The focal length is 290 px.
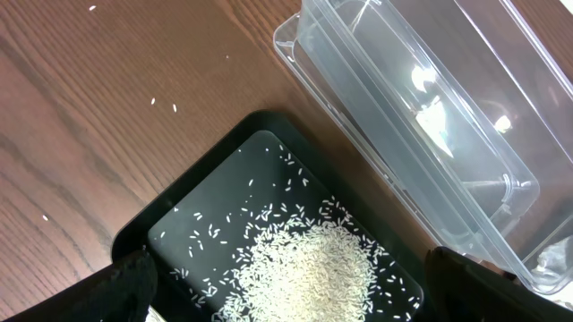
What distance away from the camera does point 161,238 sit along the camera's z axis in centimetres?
27.0

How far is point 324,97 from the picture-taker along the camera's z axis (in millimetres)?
308

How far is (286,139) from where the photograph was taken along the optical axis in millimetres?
294

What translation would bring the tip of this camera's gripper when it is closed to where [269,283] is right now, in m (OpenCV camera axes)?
(-0.017, 0.084, 0.184)

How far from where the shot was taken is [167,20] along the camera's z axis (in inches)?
11.74

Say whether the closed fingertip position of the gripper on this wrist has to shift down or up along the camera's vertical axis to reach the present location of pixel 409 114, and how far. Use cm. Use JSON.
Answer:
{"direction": "up", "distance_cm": 6.8}

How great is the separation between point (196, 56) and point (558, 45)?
0.446 metres

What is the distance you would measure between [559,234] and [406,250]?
0.618 ft

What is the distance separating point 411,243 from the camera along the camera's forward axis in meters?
0.306

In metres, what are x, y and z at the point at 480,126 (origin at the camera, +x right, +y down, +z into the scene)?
(0.223, -0.041, 0.336)

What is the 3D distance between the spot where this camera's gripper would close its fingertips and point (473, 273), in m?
0.053

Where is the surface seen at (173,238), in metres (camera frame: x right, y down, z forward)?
(-0.108, 0.072, 0.272)

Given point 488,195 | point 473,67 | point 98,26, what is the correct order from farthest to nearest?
point 473,67 > point 488,195 > point 98,26

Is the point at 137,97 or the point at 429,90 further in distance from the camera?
the point at 429,90

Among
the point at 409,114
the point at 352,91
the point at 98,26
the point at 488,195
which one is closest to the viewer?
the point at 409,114

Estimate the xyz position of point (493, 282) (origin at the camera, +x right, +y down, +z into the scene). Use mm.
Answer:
(47, 28, 66)

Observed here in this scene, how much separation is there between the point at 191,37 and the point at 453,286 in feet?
1.024

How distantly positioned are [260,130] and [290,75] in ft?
0.224

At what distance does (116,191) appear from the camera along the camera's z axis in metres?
0.273

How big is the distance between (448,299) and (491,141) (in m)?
0.326

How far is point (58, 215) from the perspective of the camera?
26.4 centimetres

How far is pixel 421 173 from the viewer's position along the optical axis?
0.255 metres

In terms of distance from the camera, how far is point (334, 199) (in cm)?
29.6

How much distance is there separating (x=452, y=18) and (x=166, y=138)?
1.180ft

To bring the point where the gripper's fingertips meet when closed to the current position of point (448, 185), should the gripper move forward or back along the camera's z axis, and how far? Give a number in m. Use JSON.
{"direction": "forward", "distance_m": 0.119}

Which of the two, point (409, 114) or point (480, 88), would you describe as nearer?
point (409, 114)
